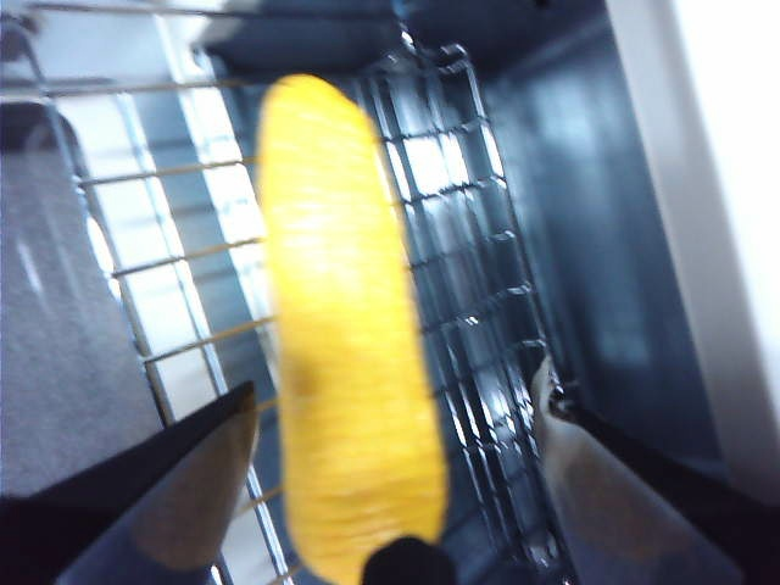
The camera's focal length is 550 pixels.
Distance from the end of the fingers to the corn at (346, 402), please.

~2.0 cm.

